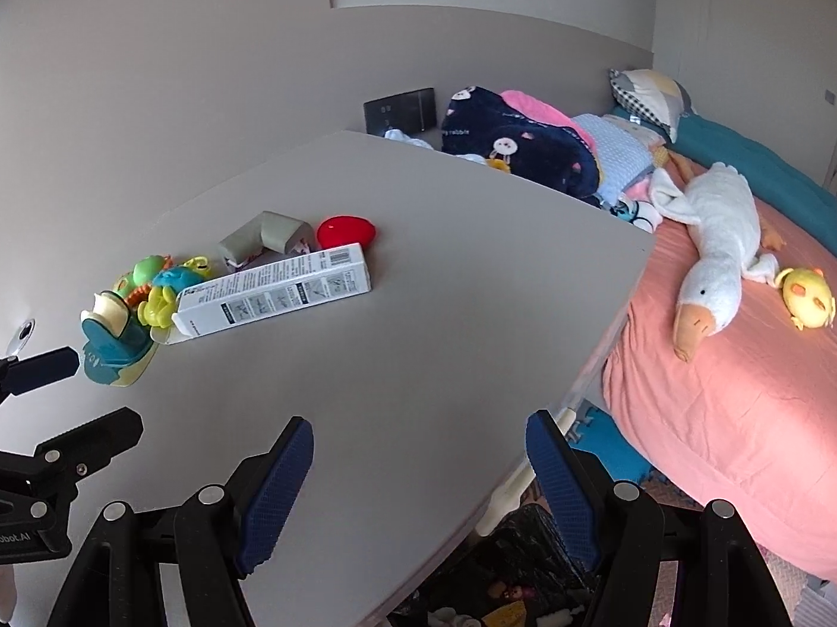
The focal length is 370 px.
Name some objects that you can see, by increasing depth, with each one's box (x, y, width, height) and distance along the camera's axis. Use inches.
- teal plastic toy: [81, 290, 75, 97]; 8.2 in
- white cardboard box: [172, 243, 199, 94]; 9.1 in
- red plastic toy: [316, 216, 61, 33]; 10.7 in
- navy blue blanket: [442, 87, 157, 117]; 22.5 in
- light blue pillow: [572, 114, 81, 91]; 29.6 in
- checkered pillow: [609, 69, 82, 73]; 46.0 in

